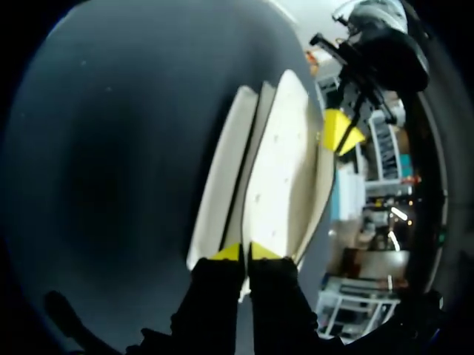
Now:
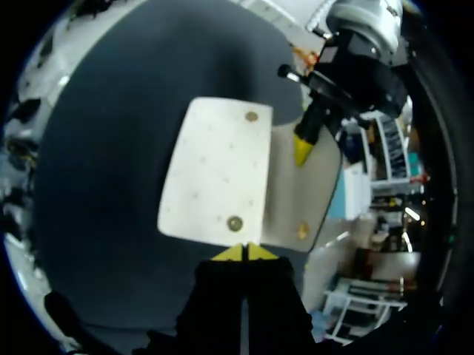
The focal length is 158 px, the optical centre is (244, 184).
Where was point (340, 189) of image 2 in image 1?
[336, 189]
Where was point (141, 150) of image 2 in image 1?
[132, 121]
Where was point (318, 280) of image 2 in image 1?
hidden
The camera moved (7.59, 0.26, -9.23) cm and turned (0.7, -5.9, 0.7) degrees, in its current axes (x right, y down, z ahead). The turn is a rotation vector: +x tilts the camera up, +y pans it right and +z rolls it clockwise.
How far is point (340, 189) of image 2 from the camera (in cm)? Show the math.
Match in image 1: (336, 189)
Lens distortion: too large to triangulate
Depth by eye ≈ 146.0 cm
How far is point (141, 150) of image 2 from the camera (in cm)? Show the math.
Match in image 1: (132, 121)
Lens distortion: too large to triangulate
Depth by eye ≈ 20.0 cm
